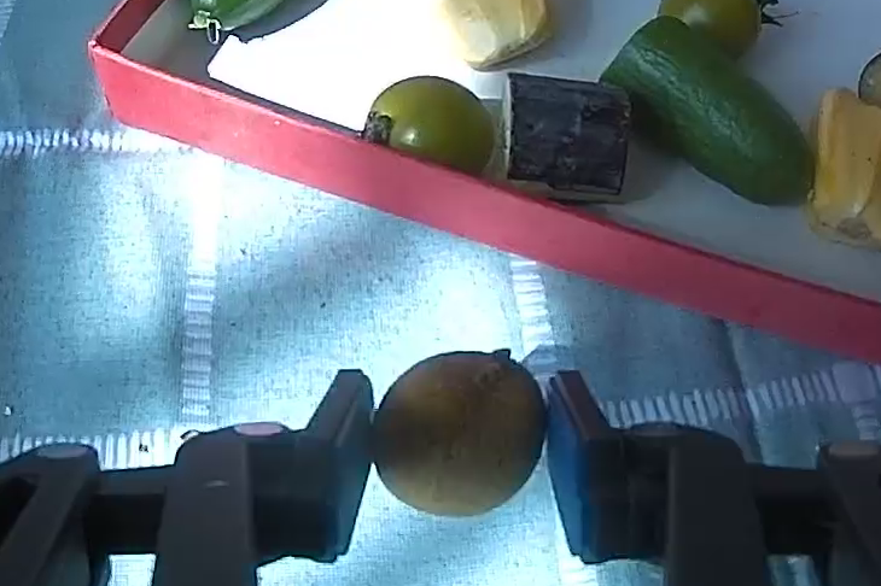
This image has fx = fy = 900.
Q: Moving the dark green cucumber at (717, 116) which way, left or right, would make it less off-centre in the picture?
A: left
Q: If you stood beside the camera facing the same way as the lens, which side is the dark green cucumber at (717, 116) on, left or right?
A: right
